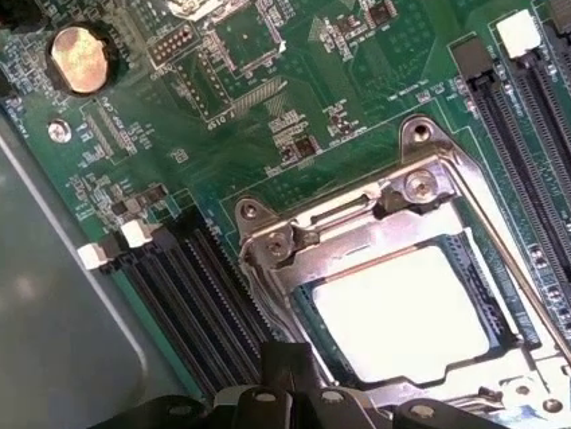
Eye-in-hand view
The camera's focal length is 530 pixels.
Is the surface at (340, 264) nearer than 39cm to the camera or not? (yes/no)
yes
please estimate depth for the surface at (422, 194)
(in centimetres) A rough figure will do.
14cm
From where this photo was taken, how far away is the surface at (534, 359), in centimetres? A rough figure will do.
16cm
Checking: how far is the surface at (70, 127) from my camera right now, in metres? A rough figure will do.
0.17m
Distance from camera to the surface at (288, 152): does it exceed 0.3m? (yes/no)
no
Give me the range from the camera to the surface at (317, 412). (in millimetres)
106mm
